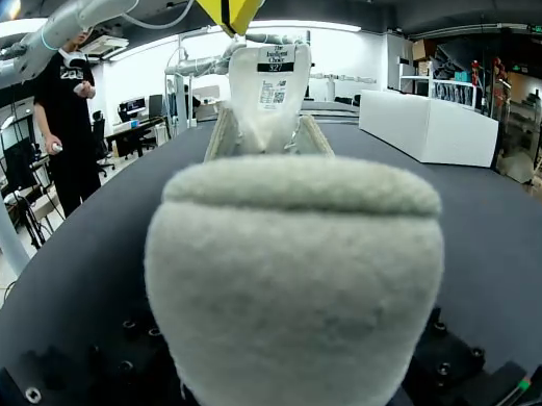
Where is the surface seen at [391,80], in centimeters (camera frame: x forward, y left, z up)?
(367.8, -256.8, 269.1)

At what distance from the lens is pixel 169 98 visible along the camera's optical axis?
5.730 feet

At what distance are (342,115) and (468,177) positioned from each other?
96.7 cm

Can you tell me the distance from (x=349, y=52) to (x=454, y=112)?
4393 millimetres

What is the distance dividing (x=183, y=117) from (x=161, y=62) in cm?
331.1

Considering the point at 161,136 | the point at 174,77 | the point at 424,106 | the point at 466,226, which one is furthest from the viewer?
the point at 161,136

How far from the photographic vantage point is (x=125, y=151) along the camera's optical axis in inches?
145.62

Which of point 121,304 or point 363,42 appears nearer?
point 121,304

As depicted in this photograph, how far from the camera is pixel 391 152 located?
0.446m

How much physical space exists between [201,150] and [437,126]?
54.0 cm

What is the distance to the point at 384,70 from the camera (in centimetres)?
355.5

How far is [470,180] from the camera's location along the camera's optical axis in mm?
304

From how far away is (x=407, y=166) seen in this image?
1.208 ft

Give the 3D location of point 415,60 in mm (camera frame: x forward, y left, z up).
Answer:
(3186, -3038, 3108)

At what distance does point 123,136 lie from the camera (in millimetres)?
1474

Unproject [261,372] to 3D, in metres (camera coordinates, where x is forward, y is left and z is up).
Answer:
(0.040, 0.003, -0.039)

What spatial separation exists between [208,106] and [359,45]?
3338 mm

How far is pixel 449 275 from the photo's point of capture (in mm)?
134

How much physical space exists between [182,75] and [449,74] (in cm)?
373.8

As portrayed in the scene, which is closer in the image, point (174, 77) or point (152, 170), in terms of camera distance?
point (152, 170)

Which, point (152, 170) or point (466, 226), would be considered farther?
point (152, 170)

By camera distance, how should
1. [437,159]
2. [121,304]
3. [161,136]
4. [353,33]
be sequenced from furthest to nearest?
[353,33] > [161,136] > [437,159] > [121,304]

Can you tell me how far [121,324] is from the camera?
11.5 cm
